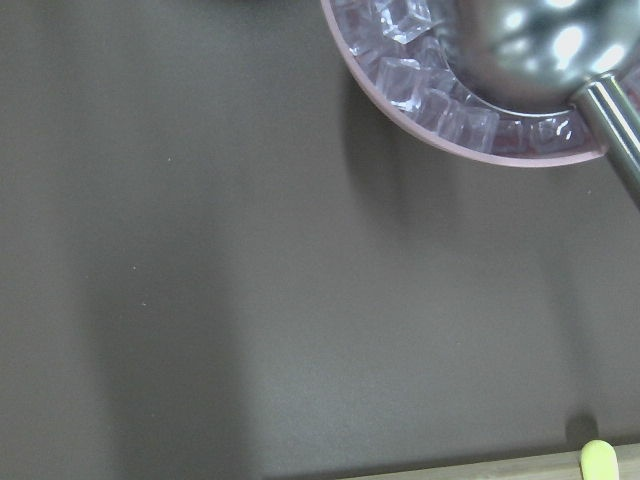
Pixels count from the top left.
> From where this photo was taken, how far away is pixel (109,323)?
12.1 inches
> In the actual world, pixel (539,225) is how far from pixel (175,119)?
9.8 inches
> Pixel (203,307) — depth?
12.1 inches
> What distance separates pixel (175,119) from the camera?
11.9 inches
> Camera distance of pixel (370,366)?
12.2 inches
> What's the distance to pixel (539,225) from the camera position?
12.1 inches
